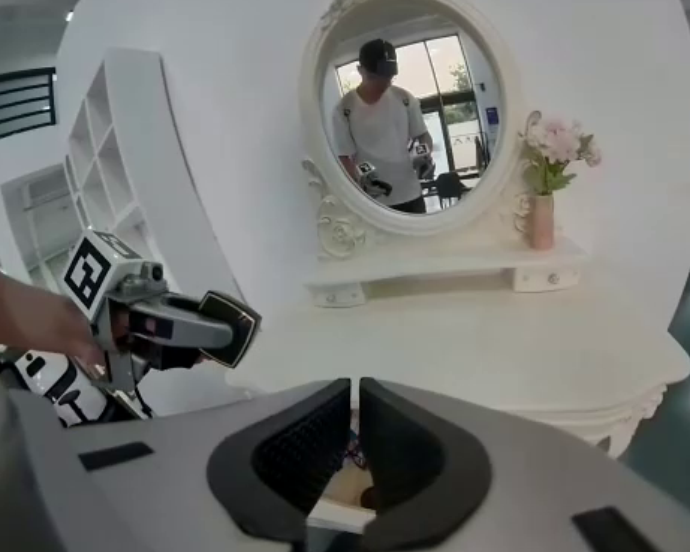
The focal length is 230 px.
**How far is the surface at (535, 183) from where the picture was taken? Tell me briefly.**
Around 0.396 m.

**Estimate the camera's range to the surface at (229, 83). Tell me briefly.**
0.564 m.

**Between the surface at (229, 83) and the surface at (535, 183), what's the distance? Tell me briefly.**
Somewhere around 0.920 m.

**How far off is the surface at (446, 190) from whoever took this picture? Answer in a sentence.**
Its depth is about 0.547 m.

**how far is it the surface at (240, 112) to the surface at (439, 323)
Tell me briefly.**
About 0.844 m.

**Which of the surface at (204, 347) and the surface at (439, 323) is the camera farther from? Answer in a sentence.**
The surface at (439, 323) is more distant.

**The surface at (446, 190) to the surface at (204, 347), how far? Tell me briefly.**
Around 0.610 m.

